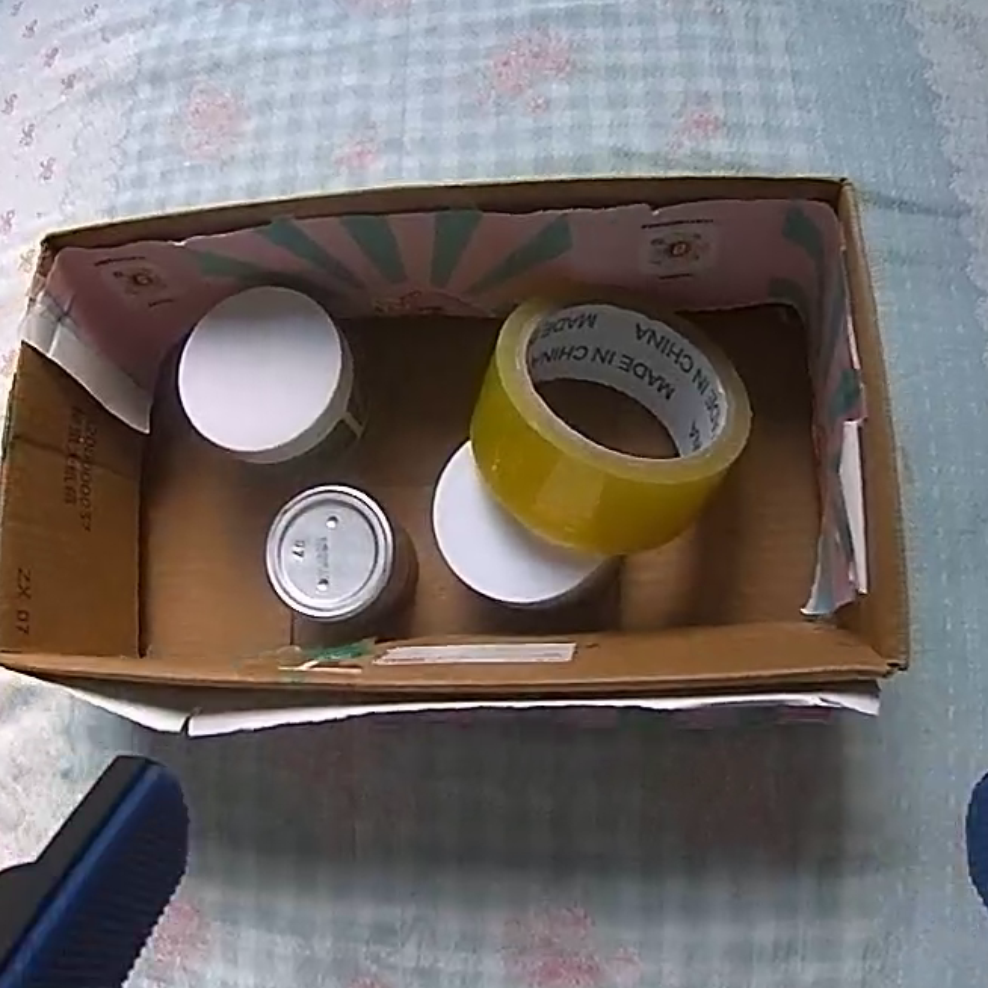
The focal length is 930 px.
If a curtain were drawn across the photo starting from the left edge, would the white-lidded jar be hidden before the centre is?
[A] yes [B] no

[A] yes

Of right or left, which half of the picture lacks the white-lidded jar?
[A] left [B] right

[B] right

Is a rightward sweep from the image centre the one that risks meeting the silver-lidded tin at column 334, row 552?
[A] no [B] yes

[A] no

